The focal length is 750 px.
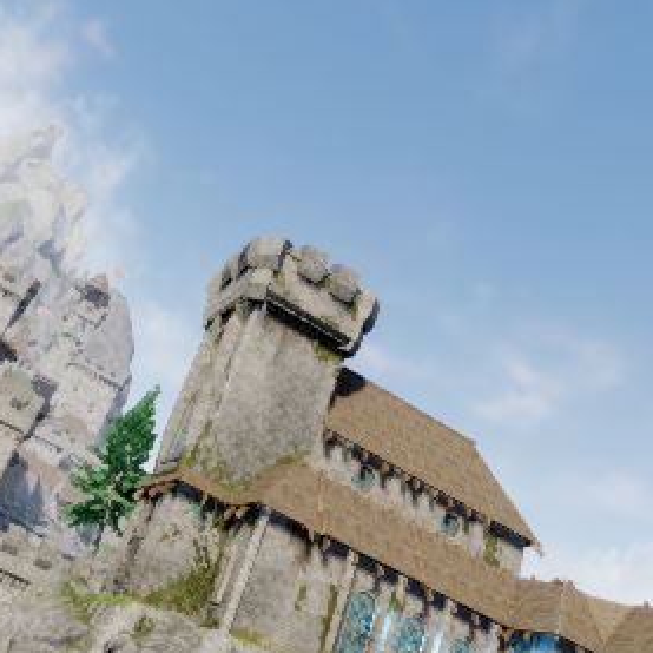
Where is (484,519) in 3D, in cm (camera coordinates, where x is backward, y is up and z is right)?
(-4444, -1107, 848)

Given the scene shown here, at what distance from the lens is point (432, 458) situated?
148 feet

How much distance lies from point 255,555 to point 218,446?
20.0ft

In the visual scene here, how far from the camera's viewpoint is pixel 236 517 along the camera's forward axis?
1408 inches

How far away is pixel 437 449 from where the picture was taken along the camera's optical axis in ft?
152

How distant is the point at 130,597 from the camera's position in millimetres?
32413

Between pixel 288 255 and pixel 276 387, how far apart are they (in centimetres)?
734

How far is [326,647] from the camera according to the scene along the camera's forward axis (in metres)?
33.4

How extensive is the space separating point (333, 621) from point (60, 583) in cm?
1621

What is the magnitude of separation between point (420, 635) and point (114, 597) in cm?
1487

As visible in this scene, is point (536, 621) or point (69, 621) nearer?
point (69, 621)

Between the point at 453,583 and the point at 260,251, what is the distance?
19690 mm

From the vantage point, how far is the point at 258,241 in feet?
141

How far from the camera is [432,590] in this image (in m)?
37.2

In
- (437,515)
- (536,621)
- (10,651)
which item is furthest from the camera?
(437,515)

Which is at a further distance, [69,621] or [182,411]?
[182,411]

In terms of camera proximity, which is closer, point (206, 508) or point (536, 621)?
point (206, 508)

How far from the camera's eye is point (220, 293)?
4494cm

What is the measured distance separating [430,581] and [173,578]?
12576mm

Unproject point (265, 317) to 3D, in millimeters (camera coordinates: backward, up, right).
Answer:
(-40349, 408, -3568)

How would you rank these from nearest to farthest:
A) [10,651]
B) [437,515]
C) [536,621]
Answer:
1. [10,651]
2. [536,621]
3. [437,515]

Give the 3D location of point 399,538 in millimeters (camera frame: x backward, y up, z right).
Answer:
(-38462, -10703, 3313)

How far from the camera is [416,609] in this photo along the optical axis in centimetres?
3707
